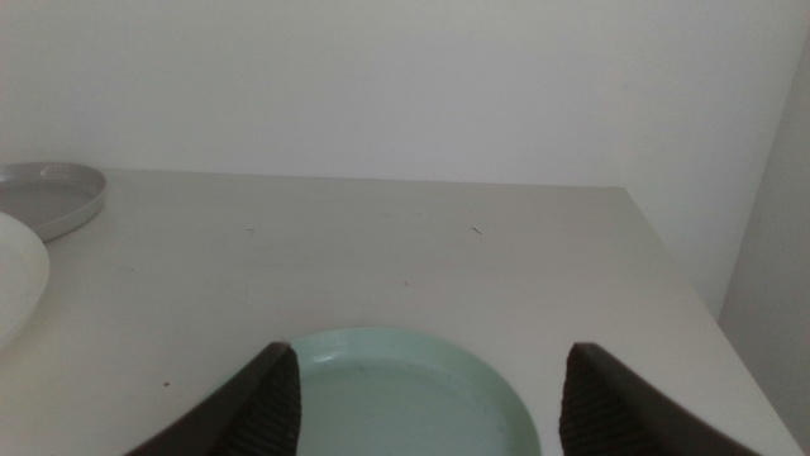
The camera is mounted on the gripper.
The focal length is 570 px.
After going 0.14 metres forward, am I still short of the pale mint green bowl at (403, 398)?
Yes.

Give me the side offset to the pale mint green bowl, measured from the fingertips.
0.007 metres left.

